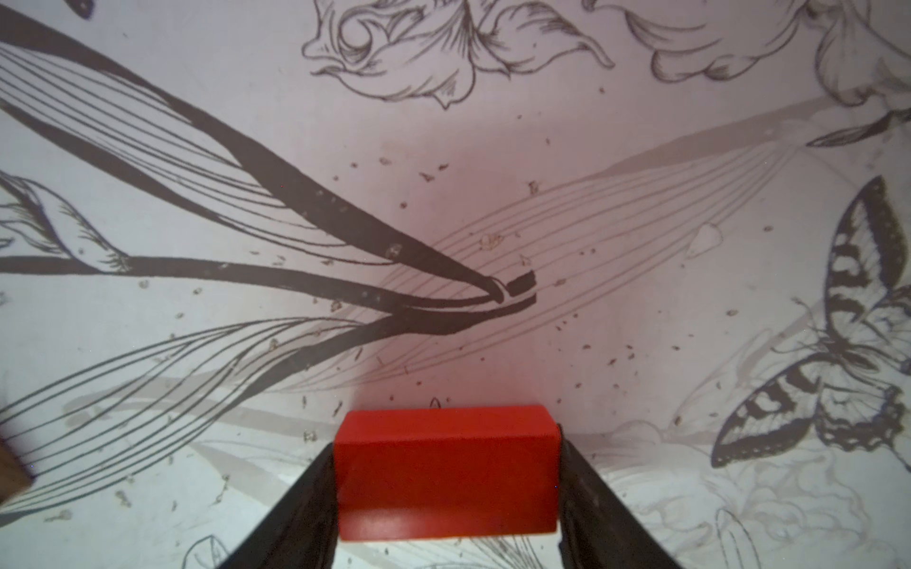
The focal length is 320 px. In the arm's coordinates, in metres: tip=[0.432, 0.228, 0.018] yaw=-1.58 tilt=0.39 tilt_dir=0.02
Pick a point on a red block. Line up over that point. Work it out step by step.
Red block: pixel (447, 472)
Where the gripper would land: (449, 461)
Offset right in the picture ≈ -0.001 m
Offset up in the picture ≈ 0.003 m
Picture right, in the arm's axes = (cos(yaw), sin(yaw)) = (cos(-1.58), sin(-1.58)) = (-0.009, -1.000)
Picture up, in the arm's axes = (-sin(yaw), cos(yaw)) = (1.000, -0.009)
Move = offset right * picture right + offset up * picture up = -0.001 * (-0.009, -1.000) + 0.003 * (1.000, -0.009) = (0.003, 0.001) m
Target = tip + move = (0.432, 0.228) + (0.003, 0.001) = (0.435, 0.229) m
Length of the move = sqrt(0.003^2 + 0.001^2) = 0.003 m
Lined up before the move (within 0.02 m)? 0.003 < 0.02, so yes
